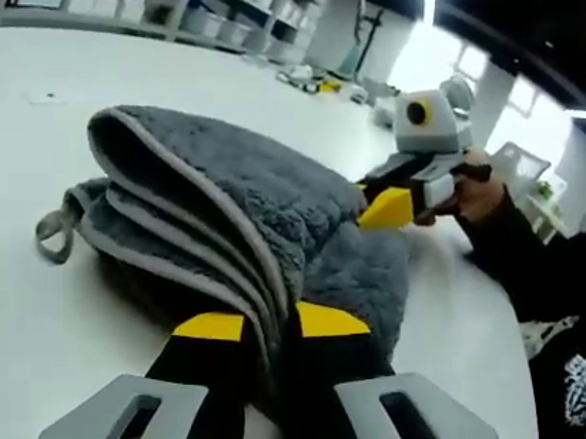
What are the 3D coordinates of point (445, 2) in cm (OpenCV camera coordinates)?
(278.3, -355.5, 371.6)

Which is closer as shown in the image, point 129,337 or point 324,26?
point 129,337

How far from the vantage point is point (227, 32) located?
2.853 m

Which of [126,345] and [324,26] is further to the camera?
[324,26]

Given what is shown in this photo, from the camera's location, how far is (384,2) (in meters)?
4.428

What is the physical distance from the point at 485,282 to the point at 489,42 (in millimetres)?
6482

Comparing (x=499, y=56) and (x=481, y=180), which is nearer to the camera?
(x=481, y=180)

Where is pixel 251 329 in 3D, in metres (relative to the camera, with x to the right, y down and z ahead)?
(-0.014, 0.040, 0.102)

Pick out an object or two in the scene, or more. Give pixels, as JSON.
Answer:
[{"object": "grey fluffy towel", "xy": [231, 195]}]

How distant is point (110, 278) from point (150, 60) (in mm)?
635

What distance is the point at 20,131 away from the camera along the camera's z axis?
0.179 m

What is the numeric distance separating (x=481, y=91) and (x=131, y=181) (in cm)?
659.4

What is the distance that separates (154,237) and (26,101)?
0.930ft

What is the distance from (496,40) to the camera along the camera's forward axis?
4.117 m

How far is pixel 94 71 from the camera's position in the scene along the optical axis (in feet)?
1.221

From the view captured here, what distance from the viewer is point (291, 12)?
11.243 feet

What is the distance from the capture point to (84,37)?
565 mm

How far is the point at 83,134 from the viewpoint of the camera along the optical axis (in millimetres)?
226
